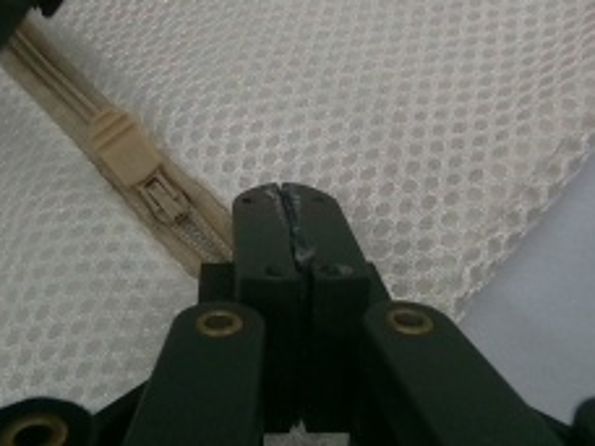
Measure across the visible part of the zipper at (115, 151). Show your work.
Physical size ≈ 1.1 cm
Endpoints: (99, 168), (139, 127)
Size in pixels = √((139 − 99)² + (168 − 127)²) = 57 px
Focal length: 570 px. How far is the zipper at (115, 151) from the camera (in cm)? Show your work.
Distance from the camera = focal length × physical size / size in pixels = 570 × 1.1 / 57 = 11.0 cm
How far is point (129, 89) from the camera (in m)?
0.124
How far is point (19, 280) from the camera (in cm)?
9.6
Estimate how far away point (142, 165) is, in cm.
10.3
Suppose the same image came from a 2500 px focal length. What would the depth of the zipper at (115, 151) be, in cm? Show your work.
Distance from the camera = focal length × physical size / size in pixels = 2500 × 1.1 / 57 = 48.2 cm
